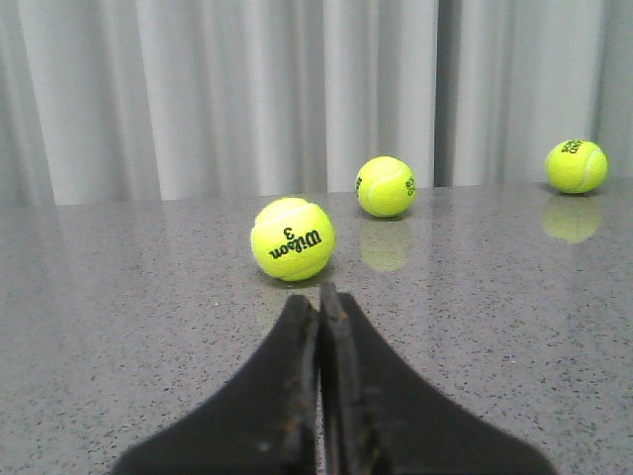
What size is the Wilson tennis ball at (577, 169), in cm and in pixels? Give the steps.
Physical size ≈ 6.4 cm
Opposite edges: (577, 140), (577, 193)
Size in pixels = 193 - 140 = 53 px
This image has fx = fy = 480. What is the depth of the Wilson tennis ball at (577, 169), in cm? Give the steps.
Distance from the camera = focal length · physical size / size in pixels = 480 · 6.4 / 53 = 58.0 cm
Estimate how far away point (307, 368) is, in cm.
8.4
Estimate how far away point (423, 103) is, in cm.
63.9
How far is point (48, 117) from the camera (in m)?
0.62
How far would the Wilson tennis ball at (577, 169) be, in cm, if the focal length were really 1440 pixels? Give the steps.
Distance from the camera = focal length · physical size / size in pixels = 1440 · 6.4 / 53 = 173.9 cm
